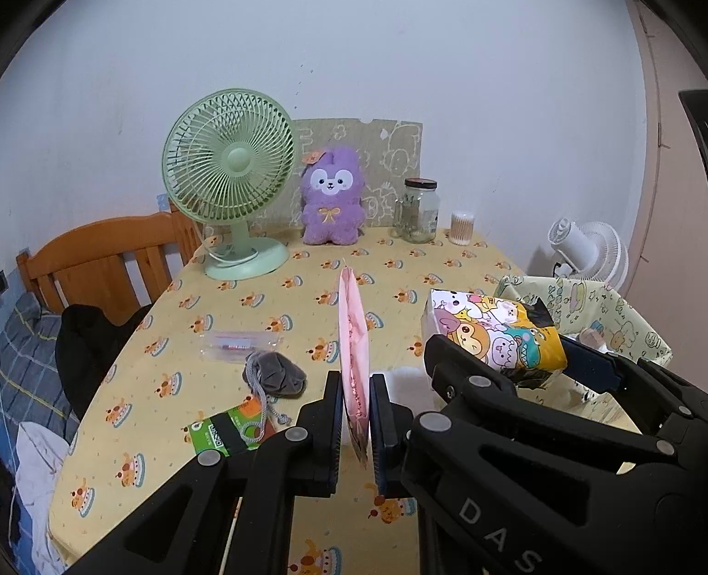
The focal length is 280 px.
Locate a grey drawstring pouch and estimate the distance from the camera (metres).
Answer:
(273, 374), 0.231 metres

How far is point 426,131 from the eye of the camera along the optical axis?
0.611 meters

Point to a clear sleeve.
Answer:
(239, 342)

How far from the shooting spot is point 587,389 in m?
0.138

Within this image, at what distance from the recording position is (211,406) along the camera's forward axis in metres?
0.242

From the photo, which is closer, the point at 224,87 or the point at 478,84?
the point at 224,87

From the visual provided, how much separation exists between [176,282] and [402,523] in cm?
52.7

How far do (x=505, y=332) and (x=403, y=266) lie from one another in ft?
1.322

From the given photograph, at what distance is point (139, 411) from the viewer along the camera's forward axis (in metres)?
0.221

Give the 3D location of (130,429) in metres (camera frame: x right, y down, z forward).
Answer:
(-0.236, 0.143, 0.198)

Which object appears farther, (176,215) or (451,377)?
(176,215)

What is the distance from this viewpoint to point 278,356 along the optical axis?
241 mm

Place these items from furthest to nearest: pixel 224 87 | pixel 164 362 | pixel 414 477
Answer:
pixel 224 87 → pixel 164 362 → pixel 414 477

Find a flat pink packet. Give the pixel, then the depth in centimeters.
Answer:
(352, 335), 10.8 centimeters

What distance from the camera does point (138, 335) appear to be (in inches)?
13.06

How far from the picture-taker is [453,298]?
141 mm

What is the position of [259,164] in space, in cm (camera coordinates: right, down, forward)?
(-14.2, -18.7, 38.2)

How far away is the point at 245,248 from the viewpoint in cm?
52.2

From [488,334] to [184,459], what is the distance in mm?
260

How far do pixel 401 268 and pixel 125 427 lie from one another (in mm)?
487
